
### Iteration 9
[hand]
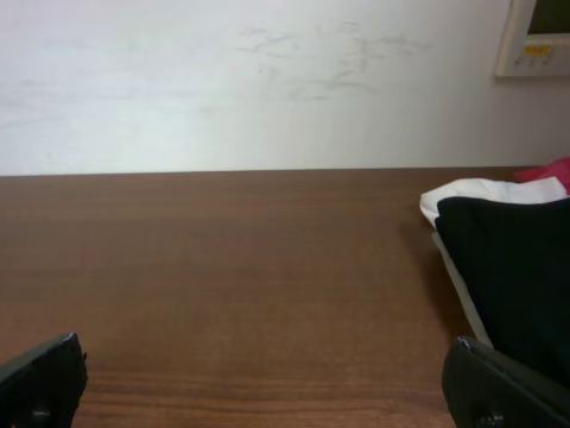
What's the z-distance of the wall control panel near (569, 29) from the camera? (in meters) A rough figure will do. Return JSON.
{"value_m": 0.54}
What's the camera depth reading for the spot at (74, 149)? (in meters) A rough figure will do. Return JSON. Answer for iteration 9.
{"value_m": 0.61}
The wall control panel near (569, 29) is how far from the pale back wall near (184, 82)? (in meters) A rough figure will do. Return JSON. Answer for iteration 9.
{"value_m": 0.54}

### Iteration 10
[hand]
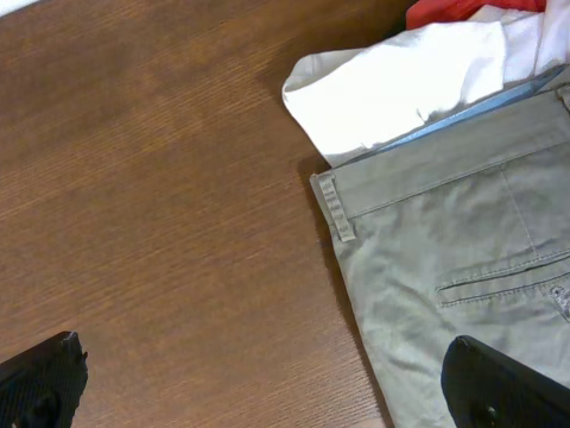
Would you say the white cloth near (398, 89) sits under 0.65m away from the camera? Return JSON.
{"value": true}
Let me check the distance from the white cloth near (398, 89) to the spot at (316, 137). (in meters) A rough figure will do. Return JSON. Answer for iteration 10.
{"value_m": 0.07}
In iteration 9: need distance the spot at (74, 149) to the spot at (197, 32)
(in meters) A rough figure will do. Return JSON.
{"value_m": 0.28}
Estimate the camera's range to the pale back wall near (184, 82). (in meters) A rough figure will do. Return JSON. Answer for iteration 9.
{"value_m": 0.57}
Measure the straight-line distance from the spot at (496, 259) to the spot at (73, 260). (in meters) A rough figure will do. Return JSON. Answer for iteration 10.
{"value_m": 0.31}
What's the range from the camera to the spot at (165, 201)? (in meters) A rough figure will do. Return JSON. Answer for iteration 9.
{"value_m": 0.54}
